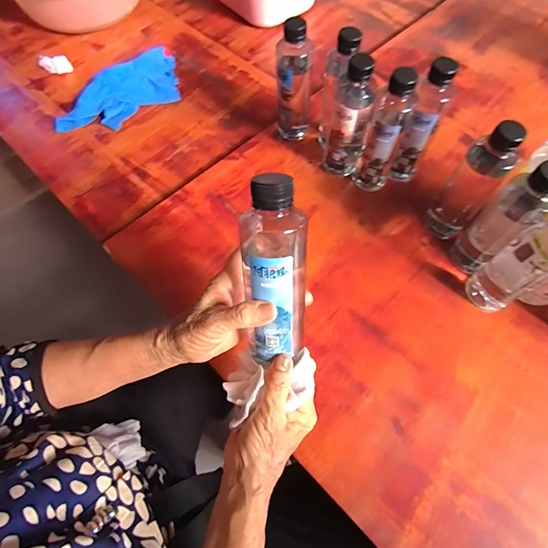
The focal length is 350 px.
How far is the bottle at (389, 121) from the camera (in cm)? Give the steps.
Edge pixels: (410, 67), (363, 190)
True size ≈ 18.5 cm
Size in pixels = √((410 − 363)² + (190 − 67)²) = 132 px
Depth = focal length × true size / size in pixels = 350 × 18.5 / 132 = 49.1 cm
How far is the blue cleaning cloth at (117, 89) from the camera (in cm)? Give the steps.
Edge pixels: (54, 126), (174, 68)
True size ≈ 25.7 cm
Size in pixels = √((174 − 54)² + (126 − 68)²) = 133 px
Depth = focal length × true size / size in pixels = 350 × 25.7 / 133 = 67.6 cm
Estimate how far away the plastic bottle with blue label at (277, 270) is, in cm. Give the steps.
Edge pixels: (268, 172), (268, 365)
True size ≈ 16.1 cm
Size in pixels = 365 − 172 = 193 px
Depth = focal length × true size / size in pixels = 350 × 16.1 / 193 = 29.2 cm
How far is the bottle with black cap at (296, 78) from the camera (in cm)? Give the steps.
Edge pixels: (294, 16), (294, 141)
True size ≈ 19.6 cm
Size in pixels = 141 − 16 = 125 px
Depth = focal length × true size / size in pixels = 350 × 19.6 / 125 = 54.9 cm
